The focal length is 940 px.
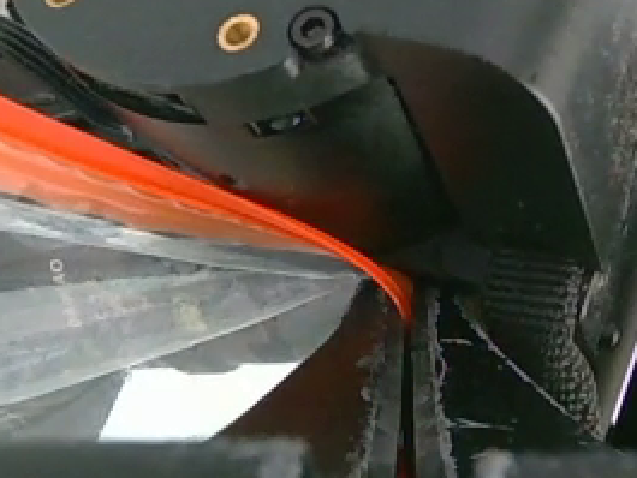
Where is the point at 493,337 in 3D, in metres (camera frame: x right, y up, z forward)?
(0.023, -0.013, 0.123)

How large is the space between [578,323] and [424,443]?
0.160 ft

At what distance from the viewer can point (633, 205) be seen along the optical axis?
0.132m

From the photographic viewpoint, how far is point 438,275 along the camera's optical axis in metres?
0.132

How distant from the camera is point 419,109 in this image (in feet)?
0.346

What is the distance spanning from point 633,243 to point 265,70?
63 mm

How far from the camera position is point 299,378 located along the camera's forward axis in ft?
0.324

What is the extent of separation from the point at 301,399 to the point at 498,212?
0.041 meters

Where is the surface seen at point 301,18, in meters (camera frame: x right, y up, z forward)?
(-0.002, 0.024, 0.102)

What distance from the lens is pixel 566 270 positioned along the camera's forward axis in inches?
4.89

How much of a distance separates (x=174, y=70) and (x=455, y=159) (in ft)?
0.113

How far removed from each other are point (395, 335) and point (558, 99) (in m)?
0.034

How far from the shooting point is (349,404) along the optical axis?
0.299ft

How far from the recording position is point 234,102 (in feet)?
0.364

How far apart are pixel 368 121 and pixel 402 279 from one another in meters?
0.030

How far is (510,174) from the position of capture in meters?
0.110

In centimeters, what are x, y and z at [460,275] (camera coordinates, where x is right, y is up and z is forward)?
(1.9, -0.5, 13.0)

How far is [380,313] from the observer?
12.1cm
